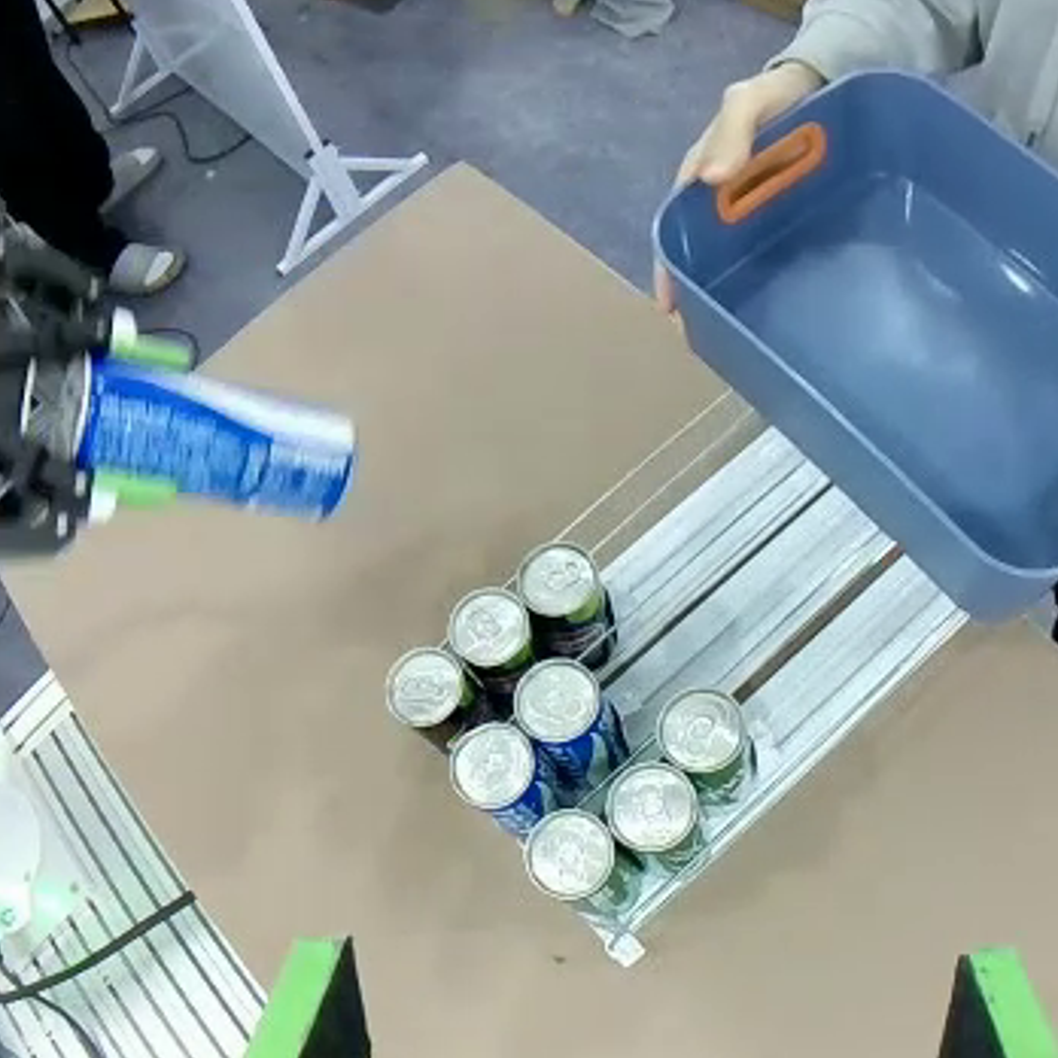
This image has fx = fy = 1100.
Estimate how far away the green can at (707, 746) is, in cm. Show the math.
True span: about 4.9 cm
Edge pixels: (682, 770), (744, 712)
Span in pixels = sqrt((744 - 682)^2 + (770 - 712)^2) = 85 px
Depth = focal length * true span / span in pixels = 1100 * 4.9 / 85 = 63.4 cm
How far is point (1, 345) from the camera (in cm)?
37.2
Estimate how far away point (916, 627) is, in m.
0.766
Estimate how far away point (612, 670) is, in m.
0.788
